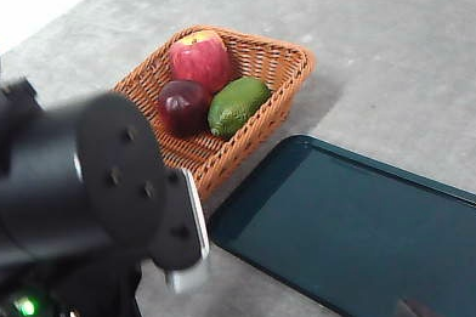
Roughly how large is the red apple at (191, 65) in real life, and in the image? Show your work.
Actual span ~ 6.7 cm
Opposite edges: (171, 69), (228, 58)
Span in the image = sqrt((228 - 171)**2 + (69 - 58)**2) = 58 px
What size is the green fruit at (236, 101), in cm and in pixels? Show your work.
Actual span ~ 7.4 cm
Opposite edges: (210, 128), (259, 79)
Span in the image = sqrt((259 - 210)**2 + (128 - 79)**2) = 69 px
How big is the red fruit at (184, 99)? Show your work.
Actual span ~ 6.1 cm
Opposite edges: (177, 135), (188, 80)
Span in the image = sqrt((188 - 177)**2 + (135 - 80)**2) = 56 px
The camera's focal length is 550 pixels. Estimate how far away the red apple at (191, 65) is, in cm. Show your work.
Distance from the camera = focal length * actual span / span in the image = 550 * 6.7 / 58 = 63.5 cm
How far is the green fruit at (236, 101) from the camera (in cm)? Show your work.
Distance from the camera = focal length * actual span / span in the image = 550 * 7.4 / 69 = 59.0 cm
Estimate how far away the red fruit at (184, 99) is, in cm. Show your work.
Distance from the camera = focal length * actual span / span in the image = 550 * 6.1 / 56 = 59.9 cm
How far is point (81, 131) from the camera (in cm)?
19.4
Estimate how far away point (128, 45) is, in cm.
80.5
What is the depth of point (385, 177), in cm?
52.7
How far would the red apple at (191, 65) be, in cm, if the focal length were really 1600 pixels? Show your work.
Distance from the camera = focal length * actual span / span in the image = 1600 * 6.7 / 58 = 184.8 cm
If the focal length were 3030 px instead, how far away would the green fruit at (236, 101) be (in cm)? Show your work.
Distance from the camera = focal length * actual span / span in the image = 3030 * 7.4 / 69 = 325.0 cm
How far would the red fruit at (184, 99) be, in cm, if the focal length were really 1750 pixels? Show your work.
Distance from the camera = focal length * actual span / span in the image = 1750 * 6.1 / 56 = 190.6 cm
